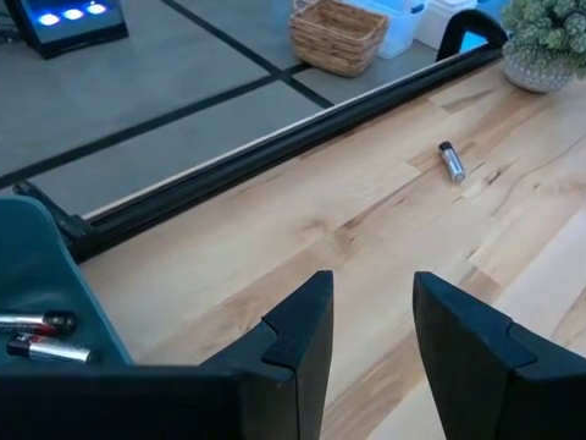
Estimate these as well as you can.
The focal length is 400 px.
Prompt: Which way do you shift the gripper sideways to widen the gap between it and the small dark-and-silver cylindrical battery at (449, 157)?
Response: left

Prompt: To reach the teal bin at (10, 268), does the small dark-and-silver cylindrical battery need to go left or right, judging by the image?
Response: left

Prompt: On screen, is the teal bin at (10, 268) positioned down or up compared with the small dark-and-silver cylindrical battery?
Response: down

